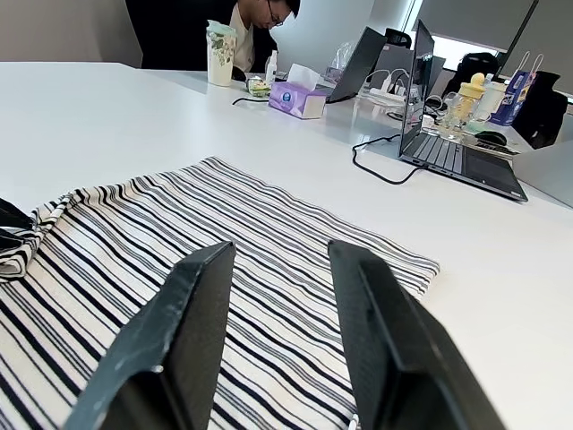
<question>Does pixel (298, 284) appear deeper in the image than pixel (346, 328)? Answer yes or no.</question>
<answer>yes</answer>
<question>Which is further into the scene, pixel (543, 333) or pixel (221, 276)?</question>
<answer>pixel (543, 333)</answer>
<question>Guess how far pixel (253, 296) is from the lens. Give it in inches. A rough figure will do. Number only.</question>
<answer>9</answer>
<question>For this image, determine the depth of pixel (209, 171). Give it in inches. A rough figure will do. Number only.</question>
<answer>14</answer>
